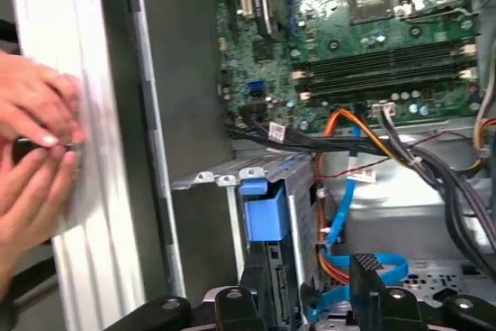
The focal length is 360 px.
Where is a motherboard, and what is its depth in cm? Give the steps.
Pixel: (345, 10)
Opposite edges: (217, 22), (478, 19)
Span in the image = sqrt((478 - 217)^2 + (22 - 19)^2) = 261 px
Actual span ≈ 25.1 cm
Depth = focal length * actual span / span in the image = 360 * 25.1 / 261 = 34.6 cm
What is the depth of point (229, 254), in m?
0.35
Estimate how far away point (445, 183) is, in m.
0.27
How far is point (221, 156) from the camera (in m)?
0.36
